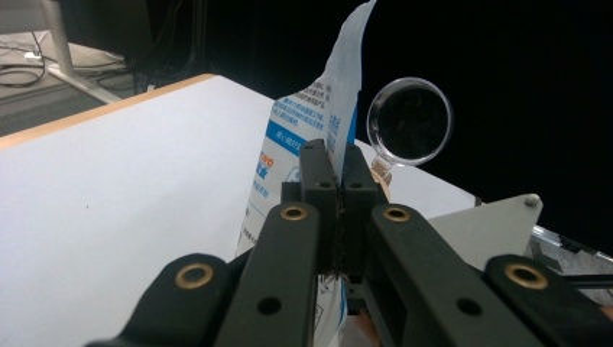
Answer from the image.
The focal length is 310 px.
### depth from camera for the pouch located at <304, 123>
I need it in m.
about 0.154 m

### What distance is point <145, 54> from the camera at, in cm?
about 174.8 cm

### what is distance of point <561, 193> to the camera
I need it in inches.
about 49.5 in

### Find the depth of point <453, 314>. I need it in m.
about 0.049 m

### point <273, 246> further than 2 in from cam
yes

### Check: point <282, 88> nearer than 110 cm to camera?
no

